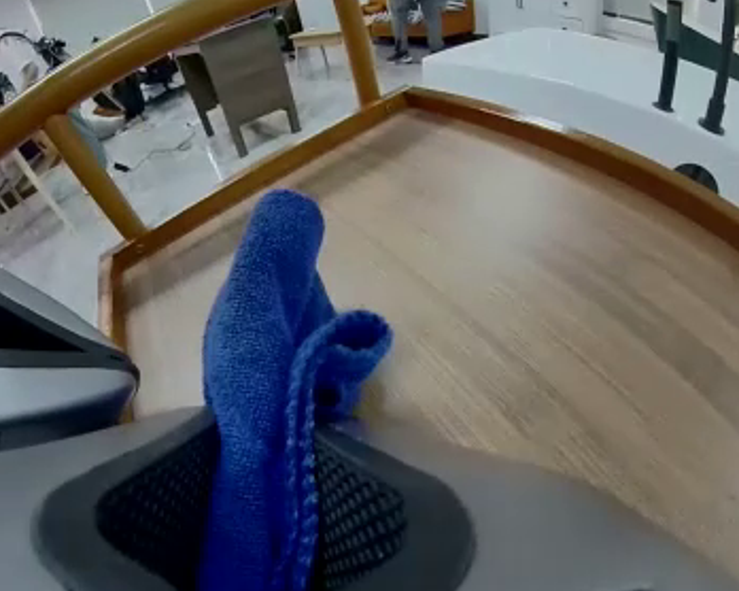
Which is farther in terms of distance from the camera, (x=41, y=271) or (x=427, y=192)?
(x=41, y=271)

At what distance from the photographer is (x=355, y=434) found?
9.0cm

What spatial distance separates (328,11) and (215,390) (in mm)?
5282

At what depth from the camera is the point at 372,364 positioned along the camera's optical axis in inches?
4.29

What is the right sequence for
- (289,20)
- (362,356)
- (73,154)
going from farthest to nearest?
(289,20)
(73,154)
(362,356)

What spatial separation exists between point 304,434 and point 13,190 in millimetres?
3372

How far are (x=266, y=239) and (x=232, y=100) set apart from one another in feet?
5.955

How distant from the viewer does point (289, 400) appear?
9.2 cm

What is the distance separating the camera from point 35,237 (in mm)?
1491

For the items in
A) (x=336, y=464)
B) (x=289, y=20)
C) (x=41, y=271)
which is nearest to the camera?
(x=336, y=464)

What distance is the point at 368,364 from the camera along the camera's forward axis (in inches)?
4.25

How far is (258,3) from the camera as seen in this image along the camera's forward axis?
0.153 meters

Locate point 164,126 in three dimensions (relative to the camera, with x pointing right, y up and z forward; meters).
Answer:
(-2.001, 1.736, 2.532)

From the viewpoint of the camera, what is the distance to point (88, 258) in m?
1.254

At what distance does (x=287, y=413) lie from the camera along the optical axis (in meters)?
0.090

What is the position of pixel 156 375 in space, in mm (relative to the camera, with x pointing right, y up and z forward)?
(-99, -42, 131)

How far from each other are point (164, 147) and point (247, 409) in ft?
9.434

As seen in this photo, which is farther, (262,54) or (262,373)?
(262,54)

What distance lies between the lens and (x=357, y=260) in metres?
0.162

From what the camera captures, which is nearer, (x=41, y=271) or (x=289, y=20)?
(x=41, y=271)

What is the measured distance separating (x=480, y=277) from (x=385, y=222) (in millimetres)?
59

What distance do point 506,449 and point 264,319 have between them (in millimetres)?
88

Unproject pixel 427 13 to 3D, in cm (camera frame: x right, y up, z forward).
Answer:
(77.6, 268.1, 260.3)
